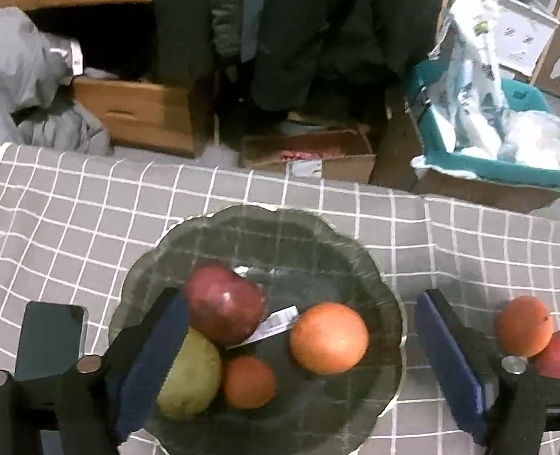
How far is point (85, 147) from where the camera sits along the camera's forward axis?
76.4cm

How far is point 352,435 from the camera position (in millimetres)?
250

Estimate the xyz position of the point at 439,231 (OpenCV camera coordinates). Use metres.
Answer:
(0.178, 0.007, 0.369)

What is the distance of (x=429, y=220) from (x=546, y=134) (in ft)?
1.305

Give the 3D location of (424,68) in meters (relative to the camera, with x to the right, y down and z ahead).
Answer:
(0.279, -0.305, 0.597)

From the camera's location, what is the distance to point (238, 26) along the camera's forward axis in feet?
1.602

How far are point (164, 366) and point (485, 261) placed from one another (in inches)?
15.27

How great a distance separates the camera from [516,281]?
0.359 metres

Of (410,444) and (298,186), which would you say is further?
(298,186)

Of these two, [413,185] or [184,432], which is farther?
[413,185]

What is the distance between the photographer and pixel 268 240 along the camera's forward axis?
356 millimetres

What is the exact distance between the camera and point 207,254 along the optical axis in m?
0.353

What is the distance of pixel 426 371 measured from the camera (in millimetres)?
284

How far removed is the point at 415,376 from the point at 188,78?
555mm

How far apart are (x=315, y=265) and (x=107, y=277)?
0.214 m

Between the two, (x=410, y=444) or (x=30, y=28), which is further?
(x=30, y=28)

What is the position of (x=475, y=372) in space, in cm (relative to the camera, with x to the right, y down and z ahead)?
(4.5, 3.5, 6.9)

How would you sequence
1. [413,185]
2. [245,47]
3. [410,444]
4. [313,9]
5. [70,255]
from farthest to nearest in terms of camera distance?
1. [413,185]
2. [245,47]
3. [313,9]
4. [70,255]
5. [410,444]

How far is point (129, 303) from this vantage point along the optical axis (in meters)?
0.282

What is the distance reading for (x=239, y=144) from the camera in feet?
2.830

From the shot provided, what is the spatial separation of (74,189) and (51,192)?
0.116 ft

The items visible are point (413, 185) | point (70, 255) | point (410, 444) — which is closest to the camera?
point (410, 444)

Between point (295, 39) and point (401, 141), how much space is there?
0.288 metres
